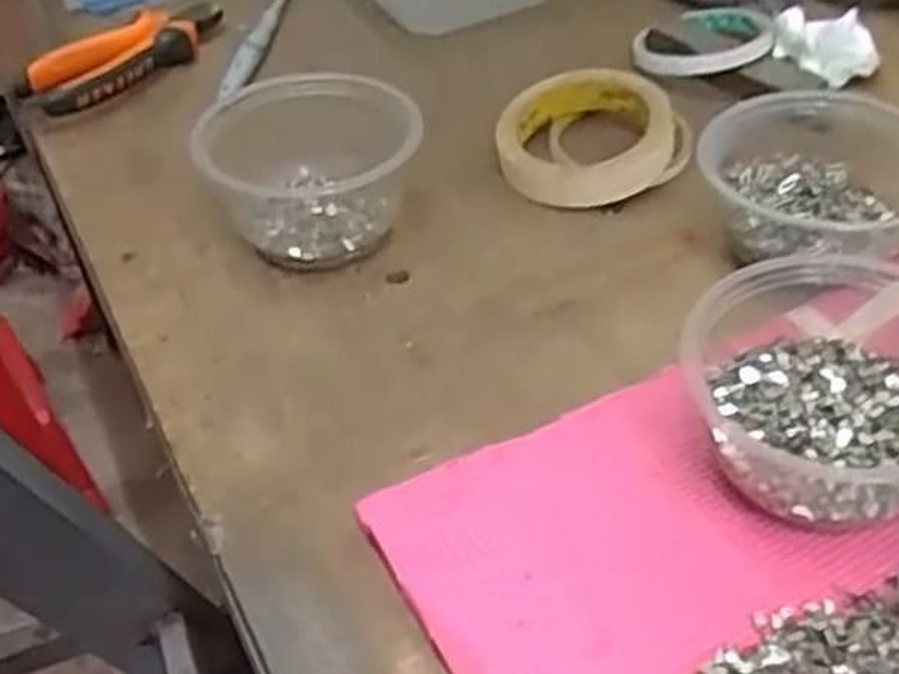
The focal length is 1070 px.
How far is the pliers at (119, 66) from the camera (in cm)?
70.6
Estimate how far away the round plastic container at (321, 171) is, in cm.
57.5
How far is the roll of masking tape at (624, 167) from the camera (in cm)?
61.5
